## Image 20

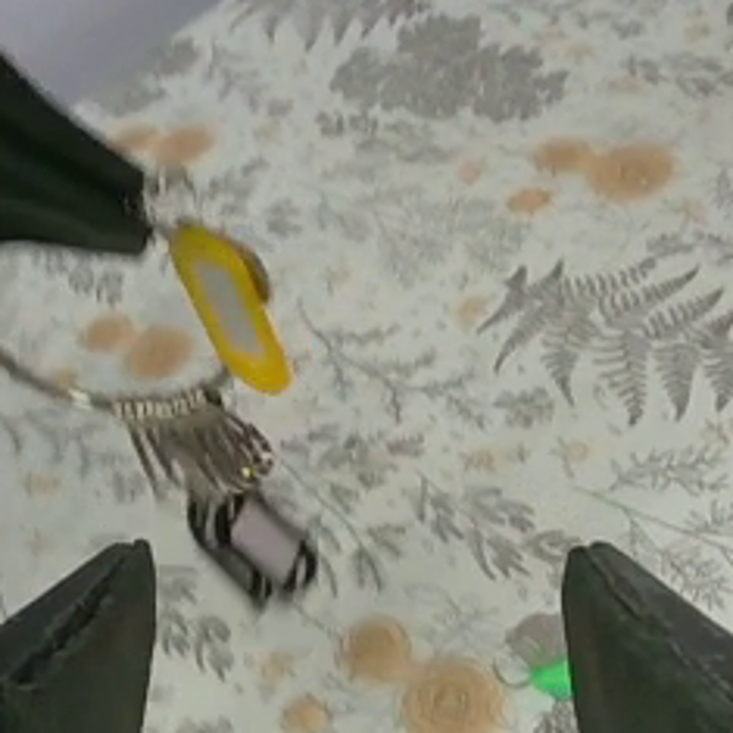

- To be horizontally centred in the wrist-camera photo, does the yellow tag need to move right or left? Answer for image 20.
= right
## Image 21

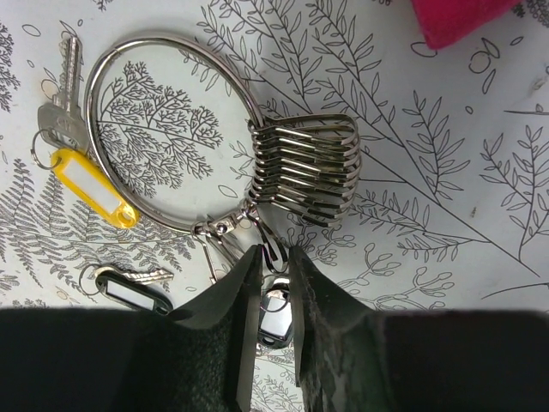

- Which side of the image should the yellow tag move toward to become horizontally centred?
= right
